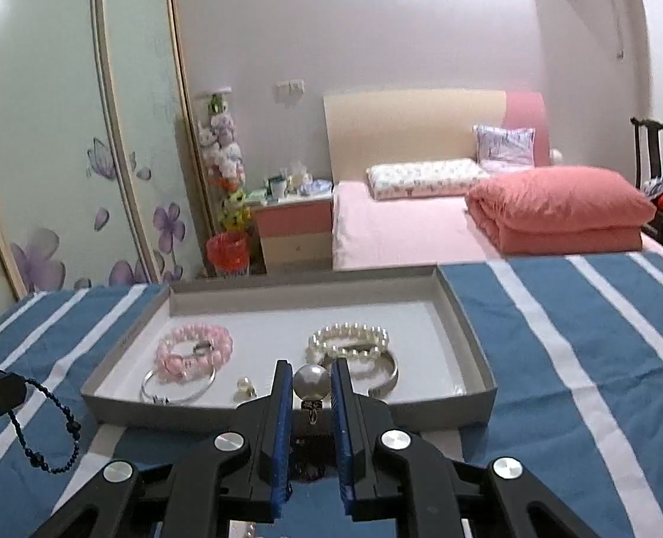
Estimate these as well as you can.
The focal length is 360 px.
<question>How much more depth does the spot at pixel (504, 305) have than the spot at pixel (407, 353) in centimetres? No need to be exact. Tell me briefly.</question>
<answer>5cm more distance.</answer>
<question>Give an estimate of the distance between the spot at pixel (402, 300) and the spot at pixel (407, 353). Answer in centimetres. No need to be exact. Tell me briefly.</question>
<answer>Roughly 9cm in a straight line.</answer>
<question>Estimate, in the real 3D scene, the distance from the spot at pixel (85, 144) to the spot at pixel (504, 305). Answer in centimetres. No need to be exact. Tell me briefly.</question>
<answer>~154cm</answer>
